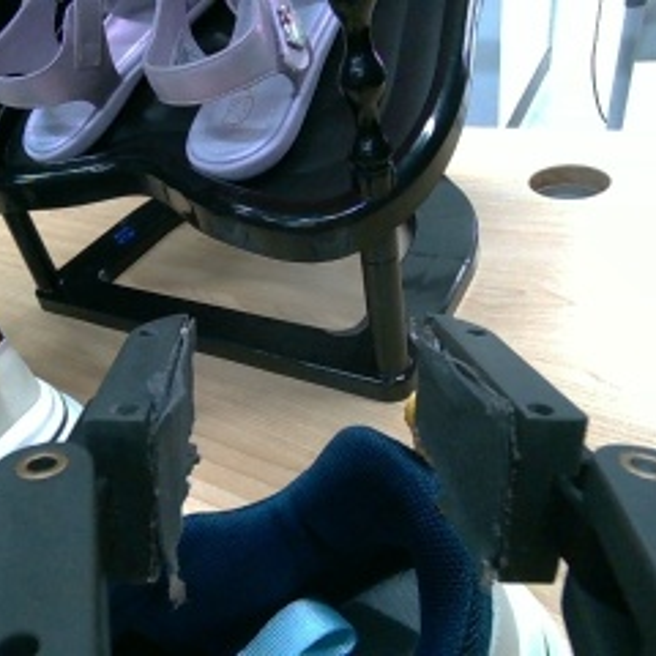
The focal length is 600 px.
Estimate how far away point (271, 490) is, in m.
0.26
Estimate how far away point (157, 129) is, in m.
0.31
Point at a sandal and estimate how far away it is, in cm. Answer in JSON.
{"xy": [241, 124], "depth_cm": 25.8}
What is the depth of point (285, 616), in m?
0.16
